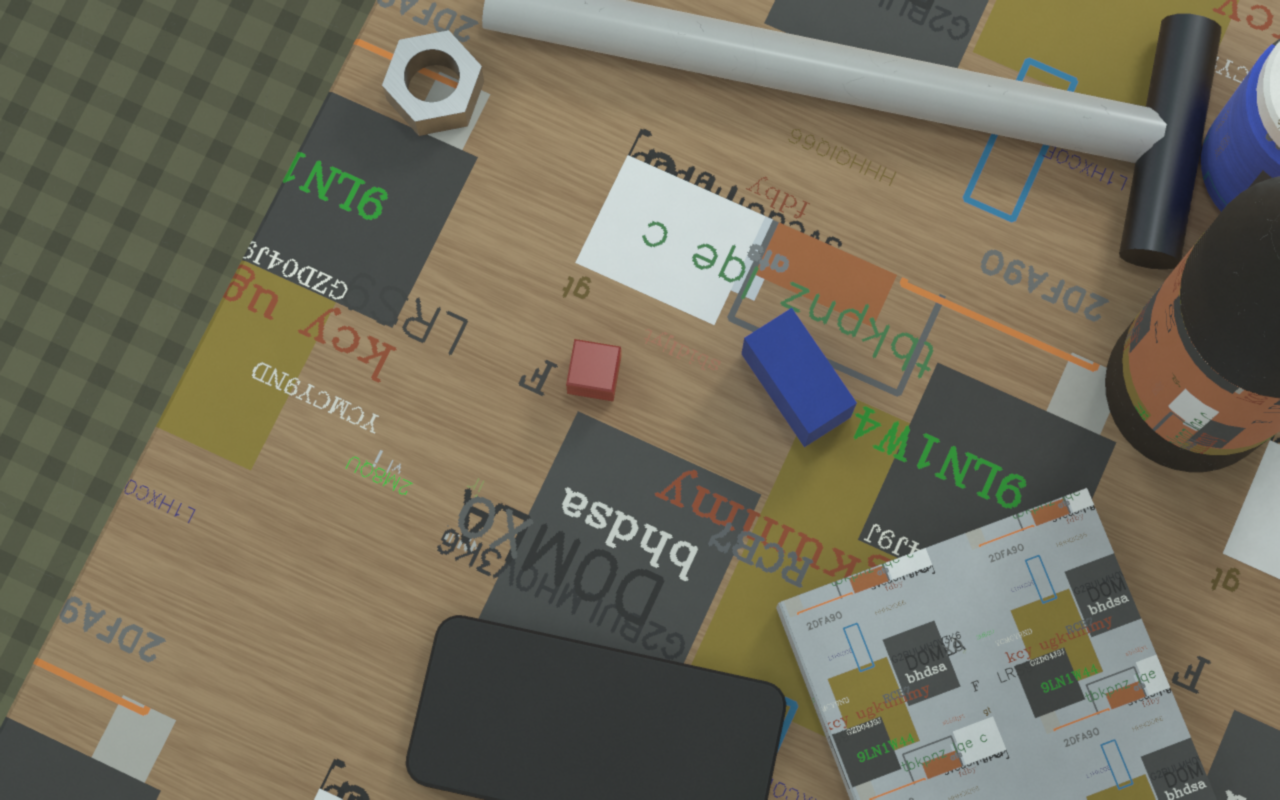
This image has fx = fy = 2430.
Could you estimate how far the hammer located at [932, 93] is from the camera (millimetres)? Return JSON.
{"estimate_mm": 1064}
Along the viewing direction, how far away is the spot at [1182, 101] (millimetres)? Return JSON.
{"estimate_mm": 1061}
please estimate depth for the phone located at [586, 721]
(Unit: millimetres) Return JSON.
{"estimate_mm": 1022}
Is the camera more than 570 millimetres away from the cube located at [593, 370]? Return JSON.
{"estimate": true}
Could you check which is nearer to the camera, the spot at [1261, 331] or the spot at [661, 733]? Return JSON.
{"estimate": "spot at [1261, 331]"}
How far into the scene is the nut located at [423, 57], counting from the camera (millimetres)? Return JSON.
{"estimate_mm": 1080}
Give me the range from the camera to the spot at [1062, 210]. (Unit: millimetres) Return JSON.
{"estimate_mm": 1078}
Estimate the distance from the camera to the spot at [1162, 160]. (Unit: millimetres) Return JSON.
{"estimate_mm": 1056}
